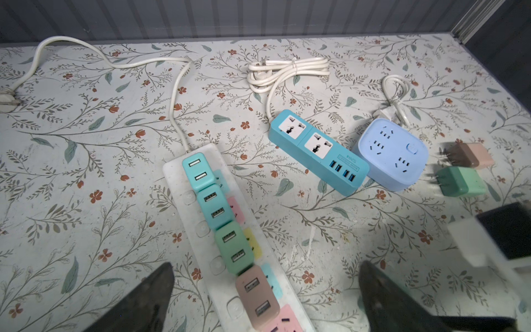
How far must the arm move sideways so the gripper is aligned with the white power strip at (172, 175)?
(A) 121 mm to the right
(B) 121 mm to the left
Answer: (B) 121 mm to the left
how far ahead of the gripper tips is the white power strip at (172, 175) along its axis
(A) 911 mm
(B) 155 mm
(C) 505 mm
(D) 280 mm
Answer: (B) 155 mm
